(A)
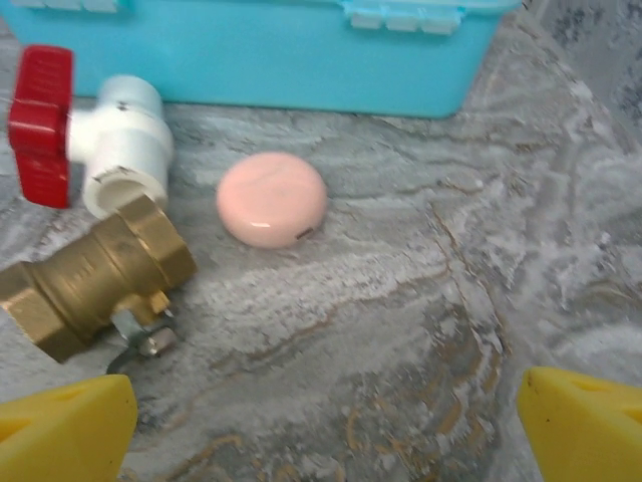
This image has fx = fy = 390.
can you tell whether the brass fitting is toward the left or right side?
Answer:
Left.
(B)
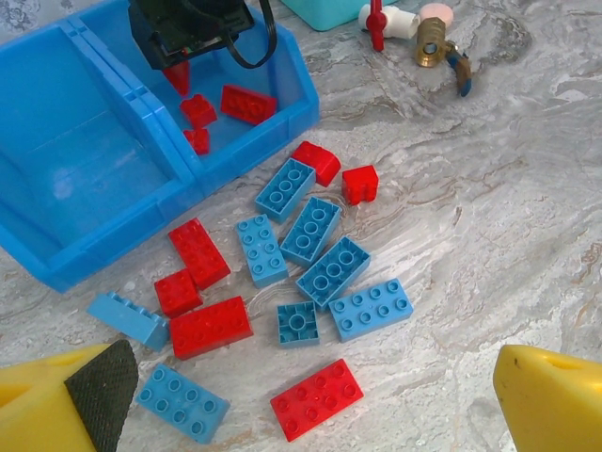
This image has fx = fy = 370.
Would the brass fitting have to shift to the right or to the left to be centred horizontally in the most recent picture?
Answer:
Left.
